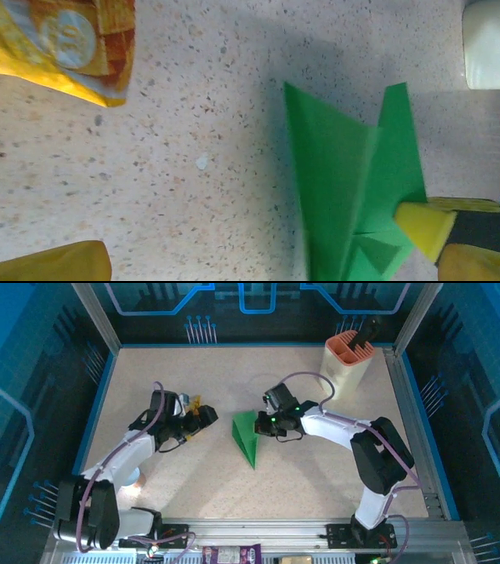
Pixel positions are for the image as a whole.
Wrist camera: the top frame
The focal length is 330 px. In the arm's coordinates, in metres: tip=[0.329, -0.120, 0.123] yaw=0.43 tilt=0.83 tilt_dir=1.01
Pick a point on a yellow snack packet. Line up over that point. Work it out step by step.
Yellow snack packet: at (68, 12)
Where the gripper would land: (131, 193)
Error right in the picture ≈ -0.036 m
Error up in the picture ≈ 0.078 m
Picture right, in the arm's axes = (cos(yaw), sin(yaw)) = (cos(0.43), sin(0.43)) = (0.909, 0.417)
Picture up, in the arm's axes = (-sin(yaw), cos(yaw)) = (-0.417, 0.909)
Move = error right × picture right + error up × picture up = -0.036 × (0.909, 0.417) + 0.078 × (-0.417, 0.909) = (-0.065, 0.056) m
Target = tip + move = (0.329, -0.120) + (-0.065, 0.056) = (0.264, -0.064) m
Length of the move = √((-0.065)² + 0.056²) = 0.086 m
Lined up already (within 0.02 m)? 0.086 ≥ 0.02, so no
